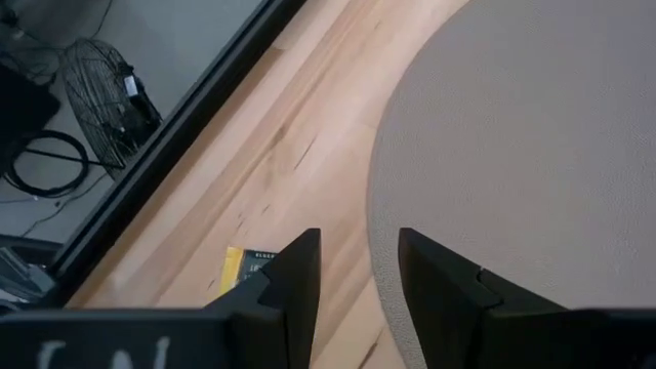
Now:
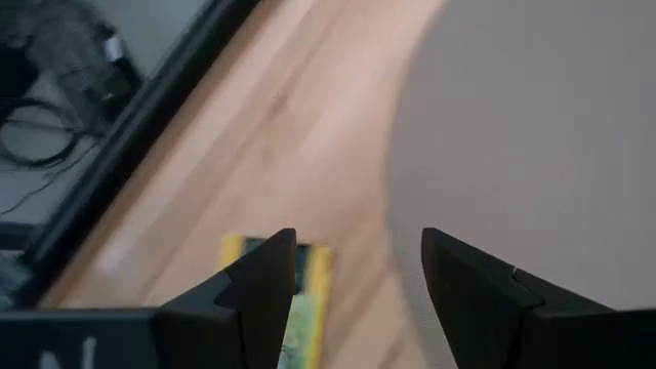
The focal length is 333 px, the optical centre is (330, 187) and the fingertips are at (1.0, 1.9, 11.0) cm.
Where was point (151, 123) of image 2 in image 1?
[165, 157]
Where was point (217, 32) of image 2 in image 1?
[223, 83]
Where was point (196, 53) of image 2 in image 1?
[202, 100]
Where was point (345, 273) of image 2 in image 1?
[331, 281]
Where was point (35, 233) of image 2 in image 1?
[62, 248]
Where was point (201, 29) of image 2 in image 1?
[211, 80]
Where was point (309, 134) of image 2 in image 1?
[303, 160]
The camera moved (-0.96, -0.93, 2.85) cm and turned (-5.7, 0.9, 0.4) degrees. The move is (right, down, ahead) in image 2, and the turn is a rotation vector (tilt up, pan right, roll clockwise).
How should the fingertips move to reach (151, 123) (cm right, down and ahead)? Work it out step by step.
Match in image 1: (165, 157)
Lens distortion: small
With the camera's turn undone = (165, 157) rotated by (5.7, -0.9, -0.4) degrees = (156, 124)
Parallax in x = 156 − 151 = 5 px, too small to triangulate
Estimated depth ≈ 22.1 cm
Right of the camera = (x − centre x) × depth ÷ focal length = (151 − 330) × 22.1 ÷ 333 = -11.9 cm
Down from the camera = (y − centre y) × depth ÷ focal length = (123 − 187) × 22.1 ÷ 333 = -4.2 cm
Offset = (right, down, depth) − fingertips = (-11.9, -4.2, 22.1) − (1.0, 1.9, 11.0) = (-12.9, -6.1, 11.1) cm
If I closed now, would that point be between the fingertips? no
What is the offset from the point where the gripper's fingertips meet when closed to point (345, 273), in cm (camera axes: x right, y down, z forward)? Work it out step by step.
Match in image 1: (331, 281)
Lens distortion: small
With the camera's turn undone = (331, 281) rotated by (5.7, -0.9, -0.4) degrees = (326, 246)
Parallax in y = 246 − 273 = -27 px
Pixels from centre = 246 − 187 = 59 px
Depth = (focal length × move down − pixels from centre × move ahead) ÷ parallax = (333 × (-0.93) − 59 × 2.85) ÷ (-27) = (-309.69 − 168.15) ÷ (-27) = -477.84 ÷ (-27) = 17.7 cm
Right of the camera = (x − centre x) × depth ÷ focal length = (345 − 330) × 17.7 ÷ 333 = 0.8 cm
Down from the camera = (y − centre y) × depth ÷ focal length = (273 − 187) × 17.7 ÷ 333 = 4.6 cm
Offset = (right, down, depth) − fingertips = (0.8, 4.6, 17.7) − (1.0, 1.9, 11.0) = (-0.2, 2.7, 6.7) cm
If I closed now, would that point be between the fingertips? no
